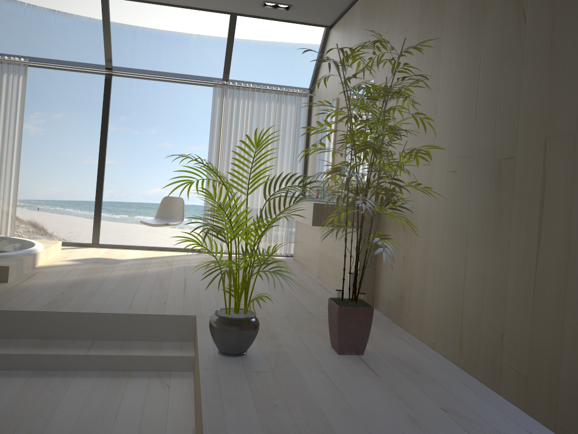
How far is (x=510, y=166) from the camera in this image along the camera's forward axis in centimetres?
241

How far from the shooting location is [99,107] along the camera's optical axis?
15.4 metres

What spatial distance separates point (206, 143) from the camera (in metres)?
16.3

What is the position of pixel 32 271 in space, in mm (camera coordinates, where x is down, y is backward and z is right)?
(460, -4403, -2179)

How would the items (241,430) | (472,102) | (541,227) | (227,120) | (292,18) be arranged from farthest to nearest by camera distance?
1. (227,120)
2. (292,18)
3. (472,102)
4. (541,227)
5. (241,430)

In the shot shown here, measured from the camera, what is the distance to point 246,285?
2.68 m

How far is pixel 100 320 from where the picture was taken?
327cm

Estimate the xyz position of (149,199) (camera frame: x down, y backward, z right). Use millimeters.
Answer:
(-560, -16107, -4386)

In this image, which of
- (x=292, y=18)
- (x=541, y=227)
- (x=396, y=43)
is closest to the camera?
(x=541, y=227)

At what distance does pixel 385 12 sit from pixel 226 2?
6.27 feet

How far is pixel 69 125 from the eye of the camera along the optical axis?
1510 centimetres

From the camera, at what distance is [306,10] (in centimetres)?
530

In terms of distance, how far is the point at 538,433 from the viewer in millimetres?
2053

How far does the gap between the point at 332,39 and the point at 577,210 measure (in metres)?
4.22

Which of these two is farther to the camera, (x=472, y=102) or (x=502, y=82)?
(x=472, y=102)

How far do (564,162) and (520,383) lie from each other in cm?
97

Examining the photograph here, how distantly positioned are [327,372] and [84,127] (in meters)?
14.7

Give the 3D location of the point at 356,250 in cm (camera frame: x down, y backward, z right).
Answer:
(18, -285, 37)

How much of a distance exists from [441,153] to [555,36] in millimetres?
1033

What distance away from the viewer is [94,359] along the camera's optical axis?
3.01m

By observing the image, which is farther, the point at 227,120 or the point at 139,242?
the point at 139,242

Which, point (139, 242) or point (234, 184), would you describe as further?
point (139, 242)

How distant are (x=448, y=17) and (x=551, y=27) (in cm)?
99
